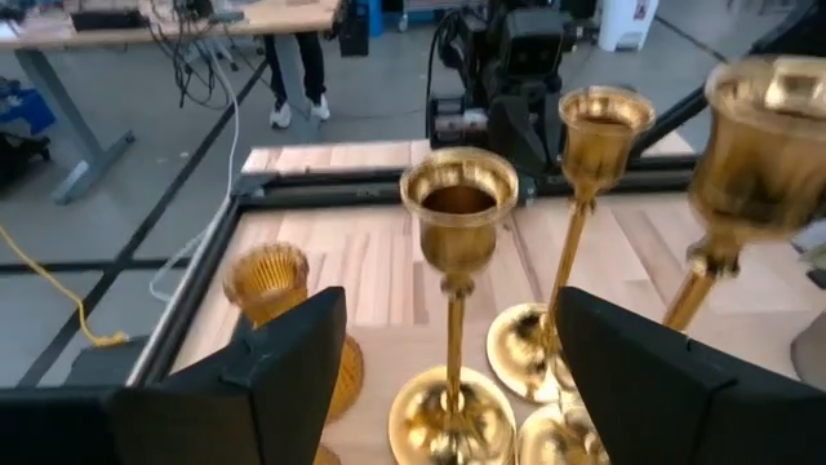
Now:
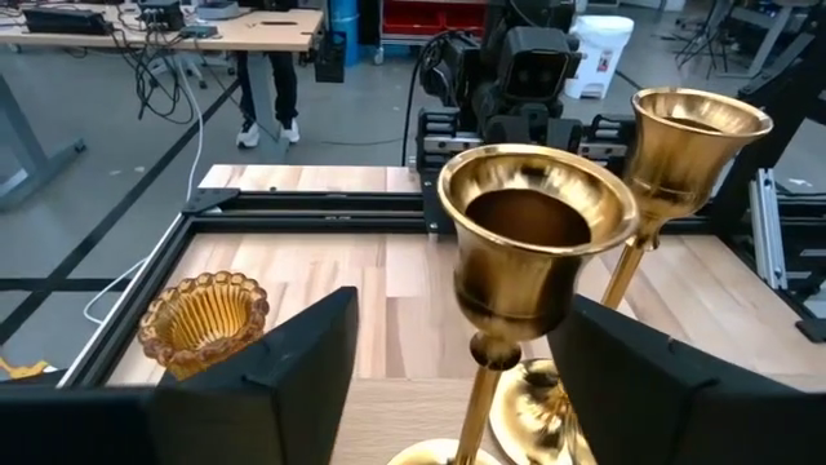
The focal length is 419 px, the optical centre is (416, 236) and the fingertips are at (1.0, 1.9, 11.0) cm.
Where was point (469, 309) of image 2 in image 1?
[432, 263]
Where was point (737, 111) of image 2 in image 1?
[636, 108]
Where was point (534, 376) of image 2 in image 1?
[521, 317]
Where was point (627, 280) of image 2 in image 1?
[582, 240]
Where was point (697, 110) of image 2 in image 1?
[608, 109]
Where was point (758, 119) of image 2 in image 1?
[647, 114]
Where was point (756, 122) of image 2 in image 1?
[646, 116]
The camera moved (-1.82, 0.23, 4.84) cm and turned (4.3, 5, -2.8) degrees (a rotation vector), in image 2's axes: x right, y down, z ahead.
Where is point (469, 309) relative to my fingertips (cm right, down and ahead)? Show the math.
Same point in image 1: (432, 263)
Lens distortion: small
Without the rotation = (432, 263) rotated by (-4.3, -5, 2.8) degrees = (393, 295)
Disparity in x = 393 - 469 = -76 px
Pixels from centre = 393 - 416 = -23 px
Depth = (focal length * move right - pixels from centre * move ahead) / disparity = (419 * (-1.82) - (-23) * 4.84) / (-76) = (-762.58 - (-111.32)) / (-76) = -651.26 / (-76) = 8.6 cm
Right of the camera = (x - centre x) * depth / focal length = (469 - 416) * 8.6 / 419 = 1.1 cm
Down from the camera = (y - centre y) * depth / focal length = (309 - 236) * 8.6 / 419 = 1.5 cm
Offset = (right, down, depth) - fingertips = (1.1, 1.5, 8.6) - (1.0, 1.9, 11.0) = (0.1, -0.4, -2.4) cm
Between the fingers? maybe
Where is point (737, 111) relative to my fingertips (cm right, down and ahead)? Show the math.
Same point in image 1: (636, 108)
Lens distortion: small
Without the rotation = (636, 108) rotated by (-4.3, -5, 2.8) degrees = (593, 155)
Disparity in x = 593 - 737 = -144 px
Pixels from centre = 593 - 416 = 177 px
Depth = (focal length * move right - pixels from centre * move ahead) / disparity = (419 * (-1.82) - 177 * 4.84) / (-144) = (-762.58 - 856.68) / (-144) = -1619.26 / (-144) = 11.2 cm
Right of the camera = (x - centre x) * depth / focal length = (737 - 416) * 11.2 / 419 = 8.6 cm
Down from the camera = (y - centre y) * depth / focal length = (111 - 236) * 11.2 / 419 = -3.3 cm
Offset = (right, down, depth) - fingertips = (8.6, -3.3, 11.2) - (1.0, 1.9, 11.0) = (7.6, -5.2, 0.2) cm
Between the fingers? no
